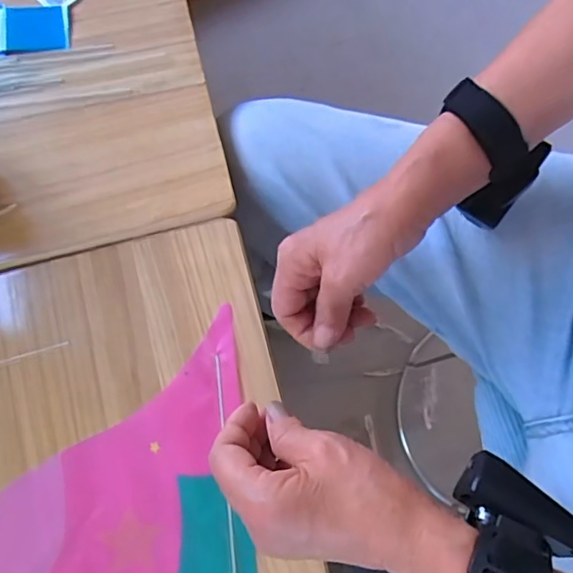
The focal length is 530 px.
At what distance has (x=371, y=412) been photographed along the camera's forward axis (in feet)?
2.907

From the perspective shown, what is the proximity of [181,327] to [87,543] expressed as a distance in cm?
16.3

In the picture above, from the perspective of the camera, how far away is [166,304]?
0.414m

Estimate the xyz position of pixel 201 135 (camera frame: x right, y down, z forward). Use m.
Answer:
(-0.069, -0.123, 0.440)

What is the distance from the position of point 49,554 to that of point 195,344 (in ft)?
0.570

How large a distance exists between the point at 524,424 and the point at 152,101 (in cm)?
40.2

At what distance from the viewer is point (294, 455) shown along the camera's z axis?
0.298m

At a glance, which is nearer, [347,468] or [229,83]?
[347,468]

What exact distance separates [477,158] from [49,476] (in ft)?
1.194

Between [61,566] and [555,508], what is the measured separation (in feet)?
1.065

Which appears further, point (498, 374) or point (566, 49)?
point (498, 374)

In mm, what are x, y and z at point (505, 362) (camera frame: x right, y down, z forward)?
(174, 61, 412)

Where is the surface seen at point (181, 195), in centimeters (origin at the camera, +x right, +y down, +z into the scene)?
(-8.4, -7.3, 43.2)

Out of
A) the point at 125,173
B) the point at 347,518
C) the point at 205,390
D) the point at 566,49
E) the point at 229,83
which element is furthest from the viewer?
the point at 229,83

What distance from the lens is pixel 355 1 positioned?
106.8 centimetres

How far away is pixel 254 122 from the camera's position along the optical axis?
1.494 ft

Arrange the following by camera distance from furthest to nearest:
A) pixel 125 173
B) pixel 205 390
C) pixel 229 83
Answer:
pixel 229 83
pixel 125 173
pixel 205 390

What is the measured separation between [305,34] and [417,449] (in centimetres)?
80.9

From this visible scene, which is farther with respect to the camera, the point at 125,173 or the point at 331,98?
the point at 331,98

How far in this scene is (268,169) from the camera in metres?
0.441

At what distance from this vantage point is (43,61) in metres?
0.463

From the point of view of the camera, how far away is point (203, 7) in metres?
1.054

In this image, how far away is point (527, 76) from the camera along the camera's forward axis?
30.9 centimetres
